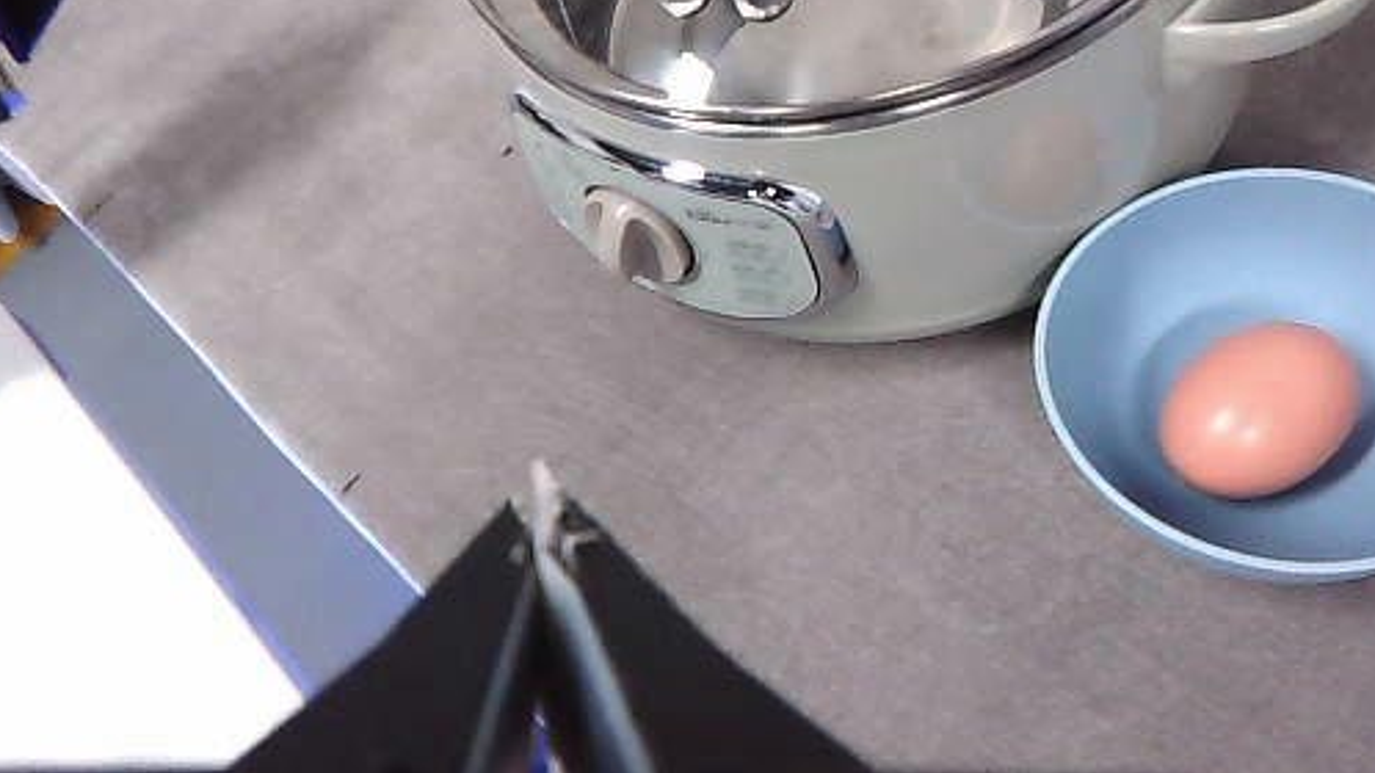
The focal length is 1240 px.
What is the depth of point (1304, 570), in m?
0.303
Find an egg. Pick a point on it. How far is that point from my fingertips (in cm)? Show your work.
Where the fingertips would meet: pixel (542, 529), depth ~ 13.4 cm
Egg: pixel (1260, 409), depth ~ 34.1 cm
Ahead = object depth - fingertip depth = 34.1 - 13.4 = 20.7 cm
Right of the fingertips ~ 19.5 cm
Down from the fingertips ~ 0.7 cm
Total distance = sqrt(ahead**2 + right**2 + down**2) = sqrt(20.7**2 + 19.5**2 + 0.7**2) = 28.4 cm
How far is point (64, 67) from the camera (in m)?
0.658
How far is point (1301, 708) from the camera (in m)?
0.337
